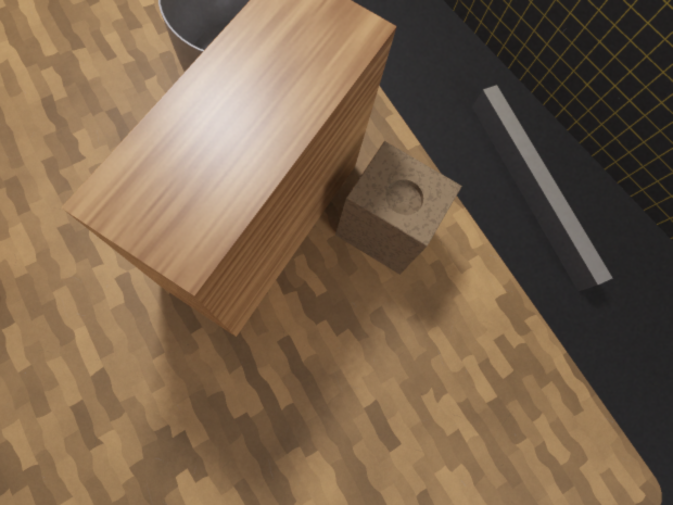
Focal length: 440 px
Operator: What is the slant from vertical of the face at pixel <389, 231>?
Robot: 0 deg
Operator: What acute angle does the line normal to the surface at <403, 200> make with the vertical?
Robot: 0 deg
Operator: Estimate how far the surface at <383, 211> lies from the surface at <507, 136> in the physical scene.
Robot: 17 centimetres
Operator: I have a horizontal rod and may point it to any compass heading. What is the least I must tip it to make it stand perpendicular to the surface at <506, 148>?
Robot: 0 deg
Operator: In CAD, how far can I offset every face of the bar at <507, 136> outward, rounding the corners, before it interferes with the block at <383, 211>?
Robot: 9 centimetres
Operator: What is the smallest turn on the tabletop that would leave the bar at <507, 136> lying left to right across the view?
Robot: 66 deg
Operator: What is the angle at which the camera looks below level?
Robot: 72 deg
